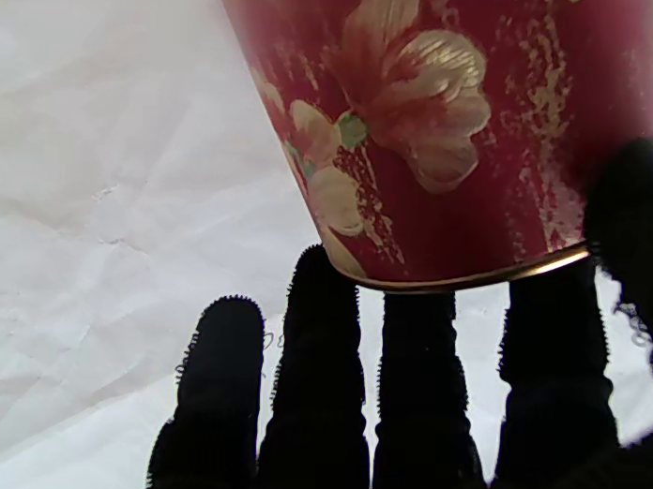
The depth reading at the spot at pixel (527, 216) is three inches.
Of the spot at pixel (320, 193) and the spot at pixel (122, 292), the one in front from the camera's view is the spot at pixel (320, 193).
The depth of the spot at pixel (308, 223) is thirteen inches.
